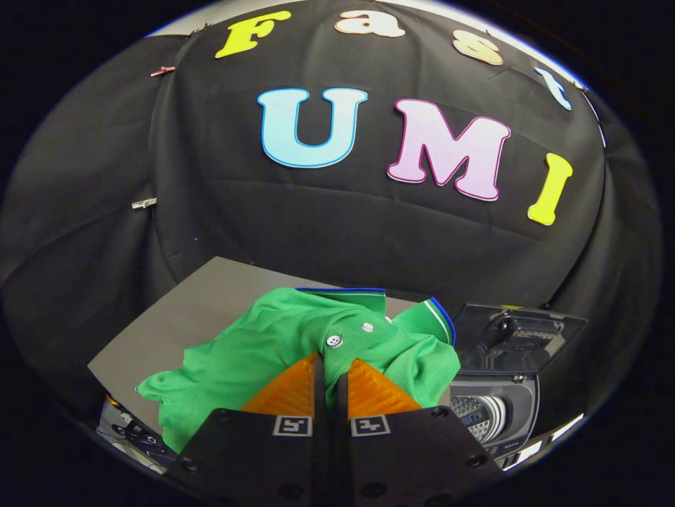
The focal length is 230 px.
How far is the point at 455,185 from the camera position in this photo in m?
0.641

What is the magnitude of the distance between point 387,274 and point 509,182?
0.625m

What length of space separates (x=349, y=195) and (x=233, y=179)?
0.439 m

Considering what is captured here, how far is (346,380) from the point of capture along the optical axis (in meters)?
0.106

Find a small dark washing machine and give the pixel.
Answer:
(496, 408)

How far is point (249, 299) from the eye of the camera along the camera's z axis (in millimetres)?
294

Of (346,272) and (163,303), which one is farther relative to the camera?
(346,272)

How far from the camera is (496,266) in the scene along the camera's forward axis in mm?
746

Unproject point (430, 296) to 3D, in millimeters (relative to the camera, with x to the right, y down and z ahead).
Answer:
(389, 202, 875)

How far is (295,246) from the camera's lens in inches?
33.65

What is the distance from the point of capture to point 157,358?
18.5cm

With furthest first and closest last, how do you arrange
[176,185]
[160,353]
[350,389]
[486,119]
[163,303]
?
1. [176,185]
2. [486,119]
3. [163,303]
4. [160,353]
5. [350,389]

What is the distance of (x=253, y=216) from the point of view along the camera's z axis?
811mm

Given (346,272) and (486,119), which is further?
(346,272)

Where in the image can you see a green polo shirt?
(271, 345)

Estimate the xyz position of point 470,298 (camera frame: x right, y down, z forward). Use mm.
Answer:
(576, 222, 843)

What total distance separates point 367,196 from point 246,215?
46.0 cm

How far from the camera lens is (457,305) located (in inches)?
34.41

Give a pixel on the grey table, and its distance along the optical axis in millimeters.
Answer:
(187, 317), 255 millimeters

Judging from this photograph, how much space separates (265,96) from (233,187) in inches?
16.22
